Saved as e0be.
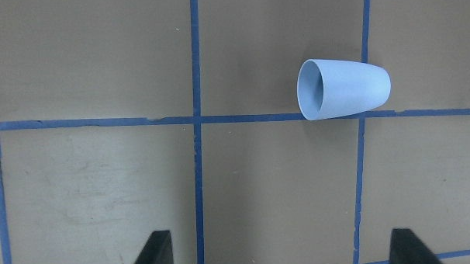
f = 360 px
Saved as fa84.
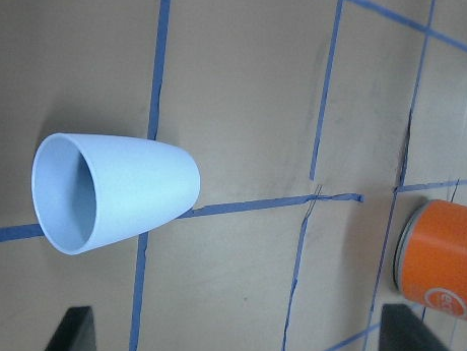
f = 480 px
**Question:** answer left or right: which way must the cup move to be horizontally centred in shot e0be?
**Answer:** left

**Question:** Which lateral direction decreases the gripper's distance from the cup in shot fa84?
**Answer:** left

